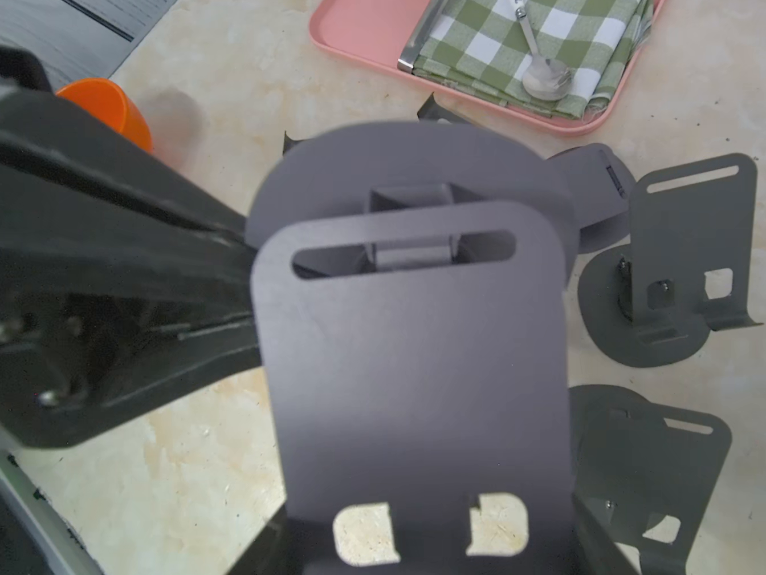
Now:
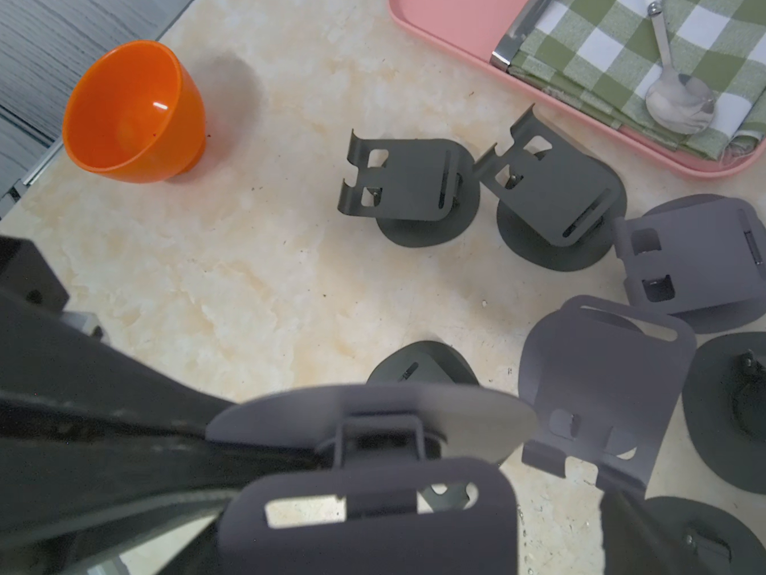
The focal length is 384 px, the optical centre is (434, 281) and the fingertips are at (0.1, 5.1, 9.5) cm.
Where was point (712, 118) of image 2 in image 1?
[572, 87]
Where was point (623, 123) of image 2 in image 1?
[508, 101]
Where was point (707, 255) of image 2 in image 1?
[580, 188]
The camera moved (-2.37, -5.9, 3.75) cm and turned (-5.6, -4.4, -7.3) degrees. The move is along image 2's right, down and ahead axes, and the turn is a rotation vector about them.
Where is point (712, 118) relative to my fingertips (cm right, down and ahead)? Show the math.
Same point in image 1: (572, 87)
Lens distortion: small
Without the rotation = (572, 87) rotated by (5.6, 4.4, 7.3) degrees = (644, 53)
Parallax in x = 644 - 712 = -68 px
Pixels from centre = 644 - 434 = 210 px
Depth = (focal length * move right - pixels from centre * move ahead) / parallax = (384 * (-2.37) - 210 * 3.75) / (-68) = (-910.08 - 787.5) / (-68) = -1697.58 / (-68) = 25.0 cm
Right of the camera: about 18.1 cm
Down from the camera: about -9.9 cm
From the fingertips = (right, down, depth) - fingertips = (18.1, -9.9, 25.0) - (0.1, 5.1, 9.5) = (18.0, -15.0, 15.5) cm
Between the fingers? no
